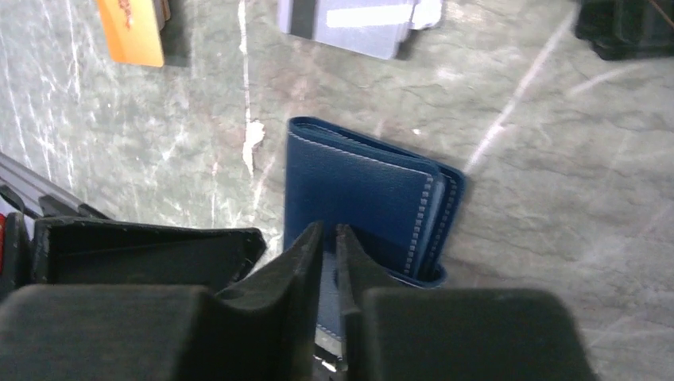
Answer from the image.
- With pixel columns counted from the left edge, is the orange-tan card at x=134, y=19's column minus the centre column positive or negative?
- negative
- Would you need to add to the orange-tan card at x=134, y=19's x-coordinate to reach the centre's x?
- yes
